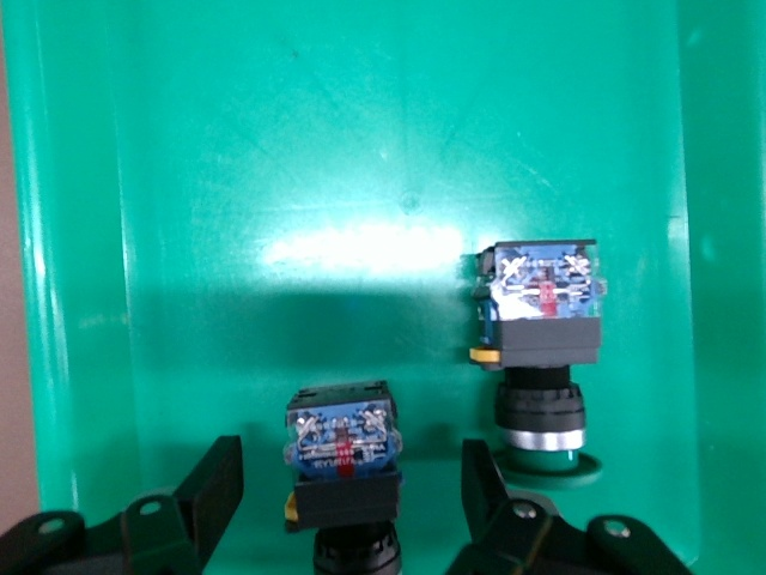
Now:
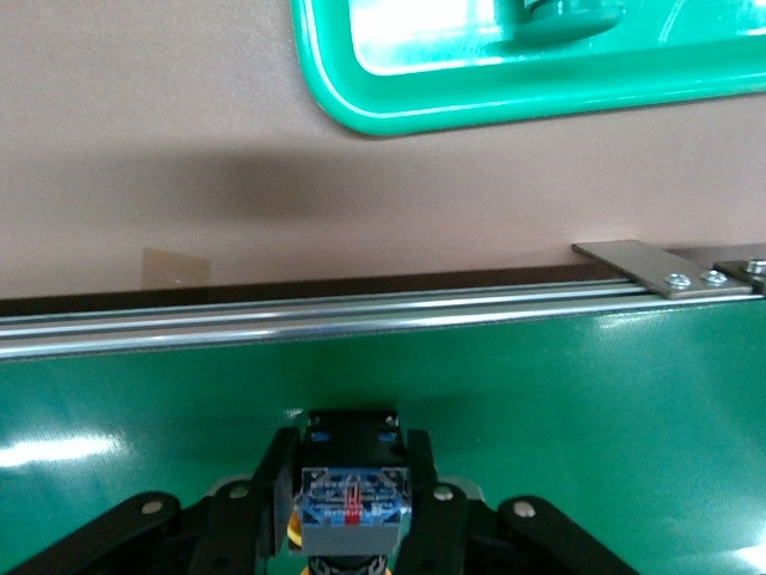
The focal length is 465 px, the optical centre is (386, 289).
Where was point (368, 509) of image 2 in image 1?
moved
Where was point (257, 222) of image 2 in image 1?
out of view
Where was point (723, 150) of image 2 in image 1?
out of view
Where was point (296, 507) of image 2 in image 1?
moved
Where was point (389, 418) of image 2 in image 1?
moved
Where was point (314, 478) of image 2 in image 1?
moved
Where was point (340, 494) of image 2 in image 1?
moved
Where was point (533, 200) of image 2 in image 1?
out of view
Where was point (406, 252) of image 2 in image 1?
out of view
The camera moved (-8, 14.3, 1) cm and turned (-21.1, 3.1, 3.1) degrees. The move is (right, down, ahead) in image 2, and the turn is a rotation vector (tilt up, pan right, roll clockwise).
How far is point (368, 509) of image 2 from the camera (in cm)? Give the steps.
Match in image 1: it moved, so can't triangulate
Depth ~ 14.1 cm
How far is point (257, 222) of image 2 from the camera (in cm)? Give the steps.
Match in image 1: out of view, so can't triangulate
Depth ~ 20.5 cm
